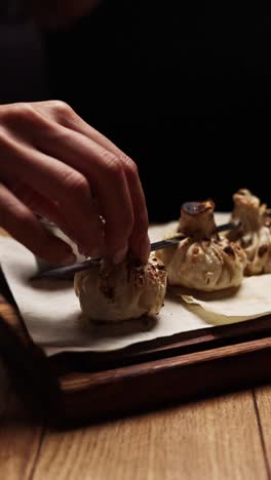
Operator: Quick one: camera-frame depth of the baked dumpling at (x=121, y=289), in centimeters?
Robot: 52.6 centimeters
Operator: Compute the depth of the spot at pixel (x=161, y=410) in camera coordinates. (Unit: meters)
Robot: 0.484 meters
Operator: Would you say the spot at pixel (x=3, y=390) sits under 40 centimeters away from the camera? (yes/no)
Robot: no
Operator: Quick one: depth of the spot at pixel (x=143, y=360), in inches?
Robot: 19.5 inches
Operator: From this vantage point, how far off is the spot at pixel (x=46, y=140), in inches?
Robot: 19.5 inches
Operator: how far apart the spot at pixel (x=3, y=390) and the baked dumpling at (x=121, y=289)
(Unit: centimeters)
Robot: 8.1 centimeters
